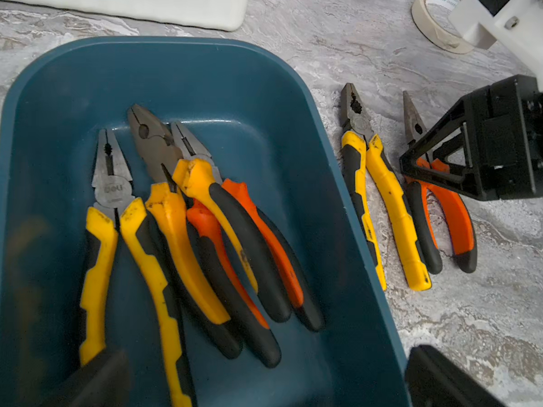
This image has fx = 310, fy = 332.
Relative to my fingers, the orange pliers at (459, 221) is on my right.
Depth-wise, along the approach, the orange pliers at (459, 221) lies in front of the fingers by 14.8 cm.
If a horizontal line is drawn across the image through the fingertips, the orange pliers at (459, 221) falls above it.
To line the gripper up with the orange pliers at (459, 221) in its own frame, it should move 15.3 cm to the right and 4.2 cm down.
